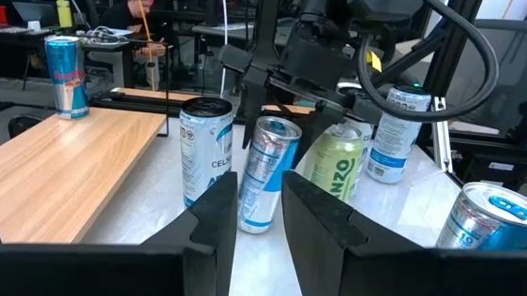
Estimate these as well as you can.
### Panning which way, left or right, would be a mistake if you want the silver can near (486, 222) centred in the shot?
left

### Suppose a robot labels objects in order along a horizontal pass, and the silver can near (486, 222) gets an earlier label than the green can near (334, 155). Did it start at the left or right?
right

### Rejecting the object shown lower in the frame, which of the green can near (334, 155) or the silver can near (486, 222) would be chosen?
the green can

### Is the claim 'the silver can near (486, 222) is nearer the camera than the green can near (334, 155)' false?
no

